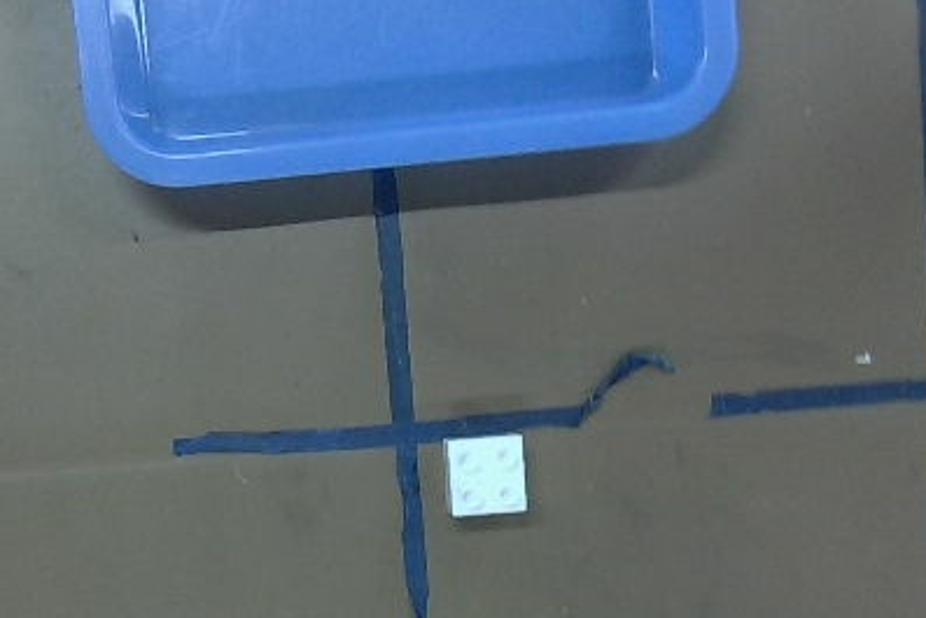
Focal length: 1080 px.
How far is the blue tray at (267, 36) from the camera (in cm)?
43.5
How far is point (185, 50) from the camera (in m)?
0.464
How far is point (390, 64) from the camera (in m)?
0.465
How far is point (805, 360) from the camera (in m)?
0.474
